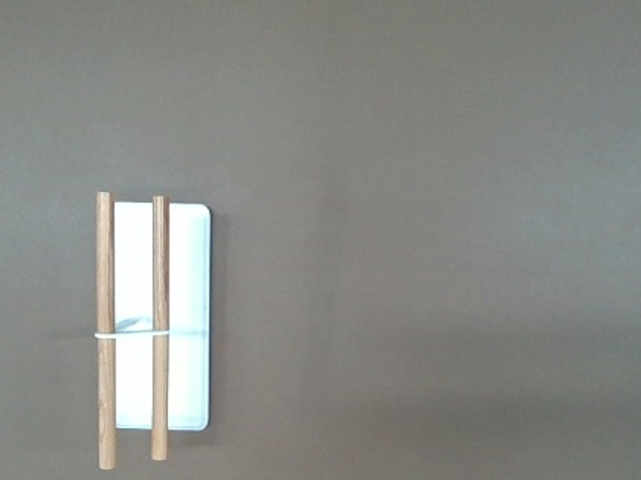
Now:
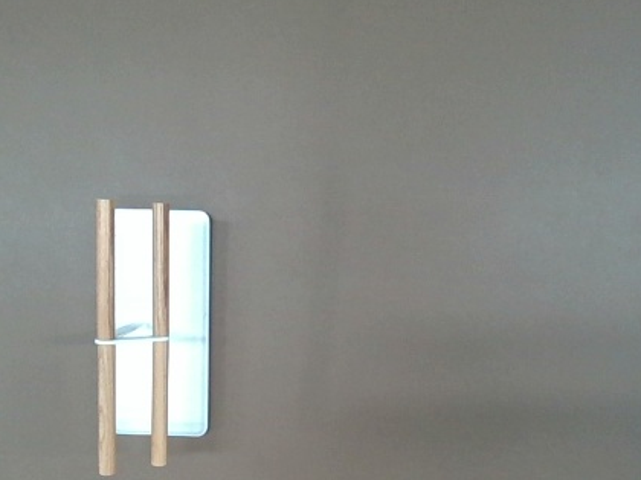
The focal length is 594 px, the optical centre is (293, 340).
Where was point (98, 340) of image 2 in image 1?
[98, 334]
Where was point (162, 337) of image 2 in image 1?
[162, 331]
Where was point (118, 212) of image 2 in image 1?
[118, 205]
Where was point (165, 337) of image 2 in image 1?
[165, 331]
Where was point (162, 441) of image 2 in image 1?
[163, 435]
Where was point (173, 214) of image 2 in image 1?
[173, 207]
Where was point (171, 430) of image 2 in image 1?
[172, 424]
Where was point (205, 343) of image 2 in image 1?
[205, 337]
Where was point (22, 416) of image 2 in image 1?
[22, 410]
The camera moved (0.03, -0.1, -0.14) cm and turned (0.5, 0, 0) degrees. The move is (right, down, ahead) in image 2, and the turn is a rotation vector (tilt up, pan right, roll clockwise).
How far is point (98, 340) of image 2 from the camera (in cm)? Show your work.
Same point in image 1: (98, 334)
Lens distortion: small
Without the rotation = (98, 334) rotated by (-0.5, 0, 0) degrees = (98, 339)
Parallax in y = 339 - 340 = -1 px, too small to triangulate
Estimated depth: about 51.0 cm
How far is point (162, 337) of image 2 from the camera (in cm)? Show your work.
Same point in image 1: (162, 331)
Lens distortion: small
Without the rotation = (162, 331) rotated by (-0.5, 0, 0) degrees = (162, 336)
Parallax in y = 336 - 337 = -1 px, too small to triangulate
Estimated depth: about 54.0 cm
